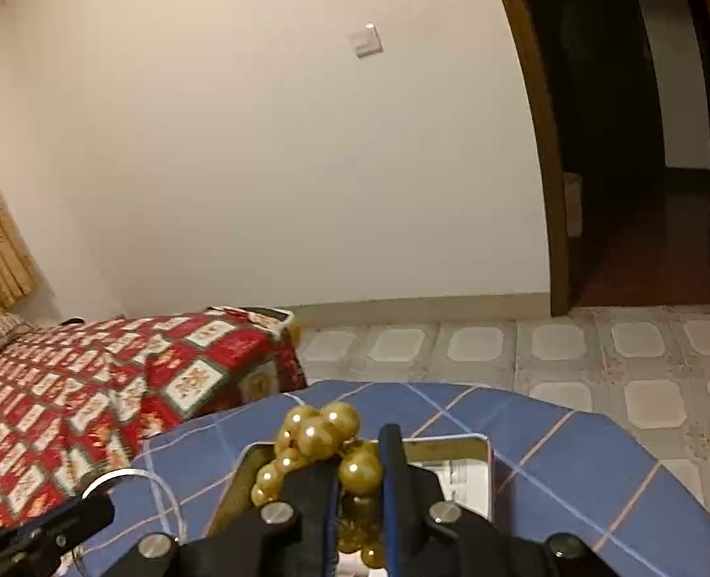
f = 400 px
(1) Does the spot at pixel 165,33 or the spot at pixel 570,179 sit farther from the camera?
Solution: spot at pixel 570,179
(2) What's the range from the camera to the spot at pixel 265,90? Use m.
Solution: 1.25
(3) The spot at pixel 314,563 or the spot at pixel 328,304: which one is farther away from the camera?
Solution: spot at pixel 328,304
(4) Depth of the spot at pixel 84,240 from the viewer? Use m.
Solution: 2.01
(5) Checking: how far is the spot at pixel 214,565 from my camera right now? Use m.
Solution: 0.06
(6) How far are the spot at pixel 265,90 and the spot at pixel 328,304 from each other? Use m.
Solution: 0.90
